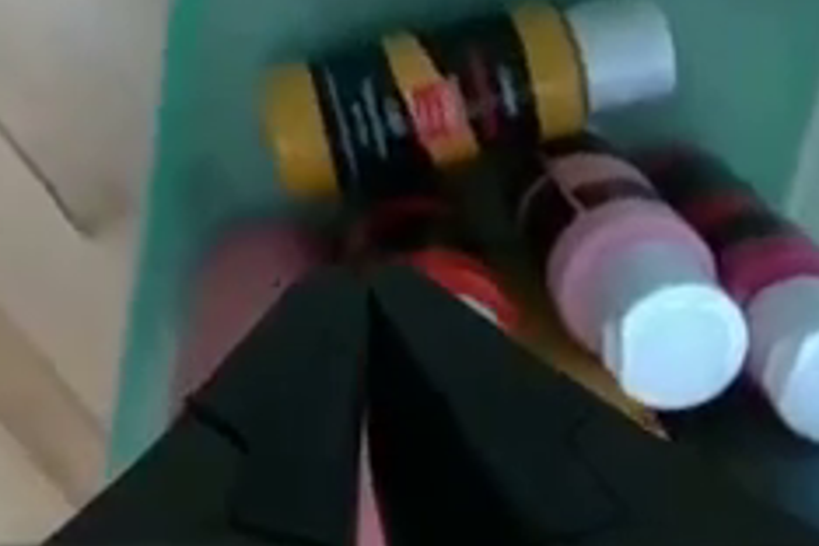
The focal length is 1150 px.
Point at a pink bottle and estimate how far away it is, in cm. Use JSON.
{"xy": [642, 302], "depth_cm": 21.4}
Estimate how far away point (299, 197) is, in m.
0.312
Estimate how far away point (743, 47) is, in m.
0.304
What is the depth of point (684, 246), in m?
0.231
